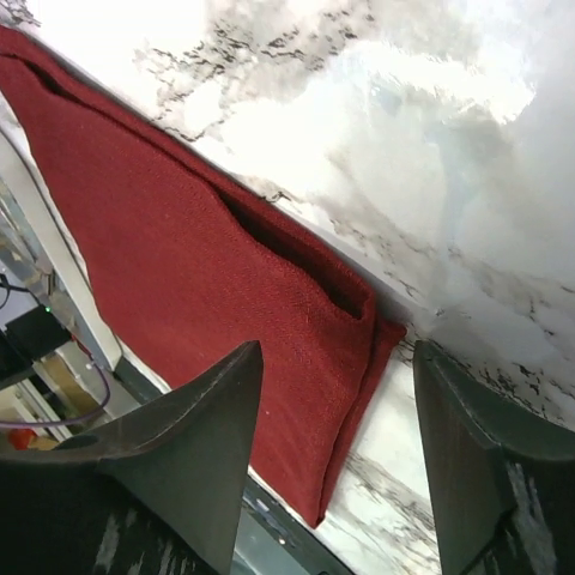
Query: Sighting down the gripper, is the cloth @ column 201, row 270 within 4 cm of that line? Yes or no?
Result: no
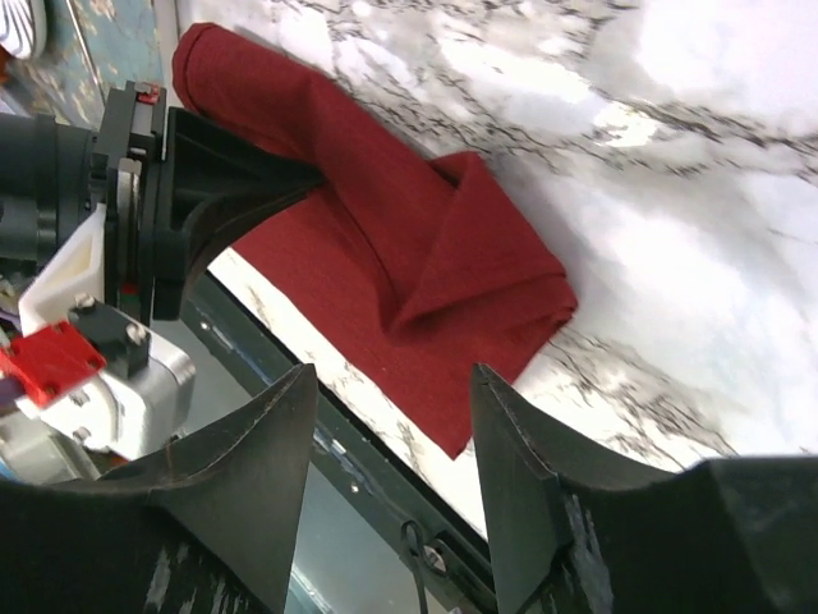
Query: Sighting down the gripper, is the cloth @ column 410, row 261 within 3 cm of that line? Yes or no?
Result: no
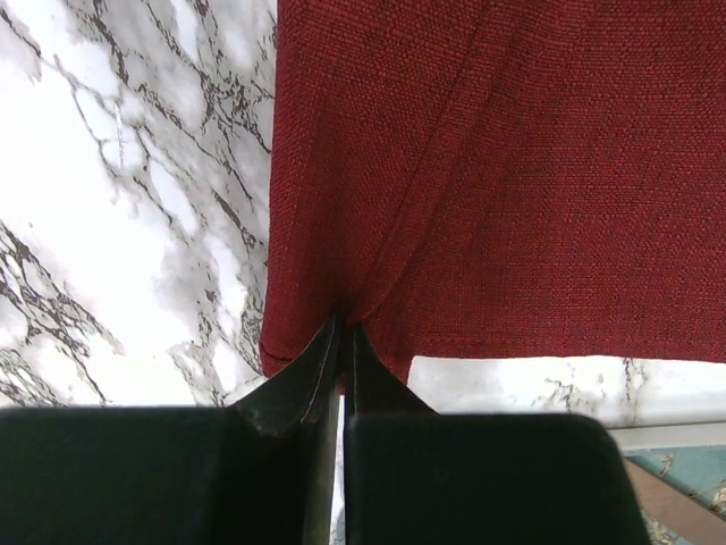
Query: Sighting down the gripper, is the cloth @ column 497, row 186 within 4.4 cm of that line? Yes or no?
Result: no
